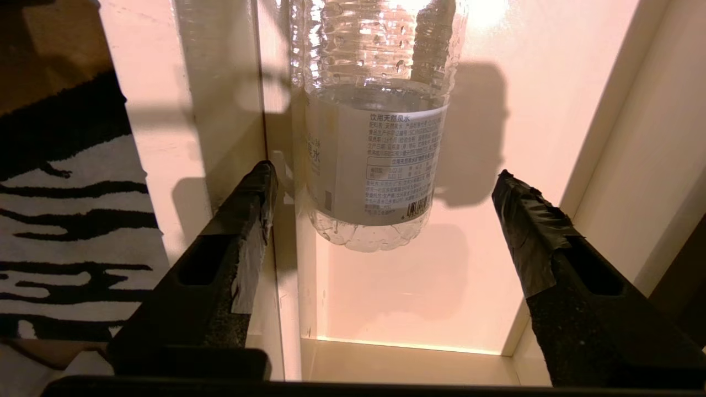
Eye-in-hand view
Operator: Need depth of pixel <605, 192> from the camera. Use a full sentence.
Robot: Seen from the camera, pixel <605, 192> lies at a depth of 8.5 in.
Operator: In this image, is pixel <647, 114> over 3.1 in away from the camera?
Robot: yep
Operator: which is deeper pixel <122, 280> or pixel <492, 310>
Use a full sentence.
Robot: Comparing how far pixel <122, 280> and pixel <492, 310> are from the camera, the farther is pixel <122, 280>.
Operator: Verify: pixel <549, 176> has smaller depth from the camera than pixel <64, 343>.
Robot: yep
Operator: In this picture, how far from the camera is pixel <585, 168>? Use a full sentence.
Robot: From the lens, pixel <585, 168> is about 8.9 in away.
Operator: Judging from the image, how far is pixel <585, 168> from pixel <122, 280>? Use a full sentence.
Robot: In the real scene, pixel <585, 168> and pixel <122, 280> are separated by 30.5 in, point to point.
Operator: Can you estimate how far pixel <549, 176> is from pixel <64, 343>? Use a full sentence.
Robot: As the crow flies, pixel <64, 343> to pixel <549, 176> is 38.9 in.
